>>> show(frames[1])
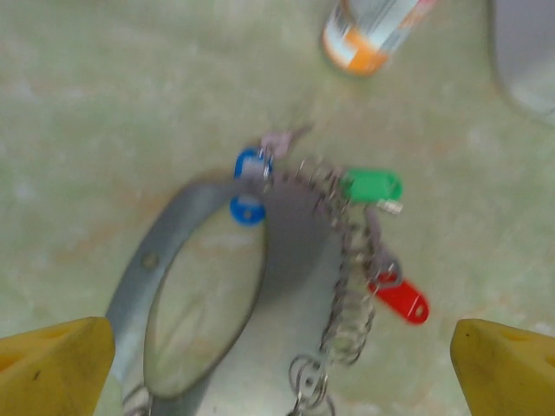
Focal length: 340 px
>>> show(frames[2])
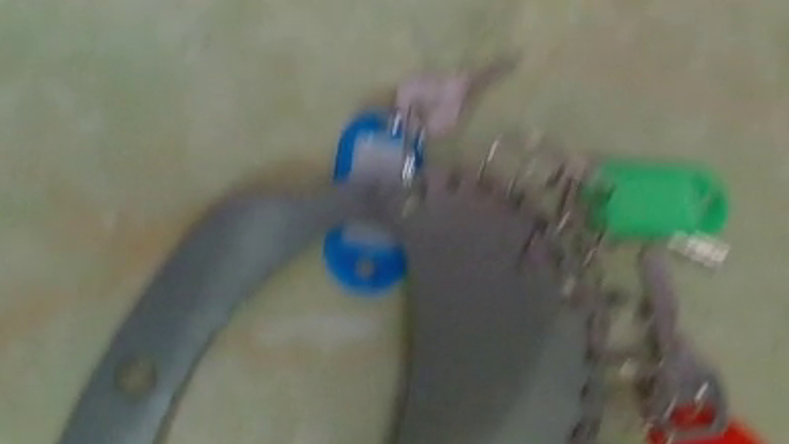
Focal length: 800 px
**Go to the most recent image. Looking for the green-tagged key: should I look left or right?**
Right.

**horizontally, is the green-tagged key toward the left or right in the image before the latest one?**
Right.

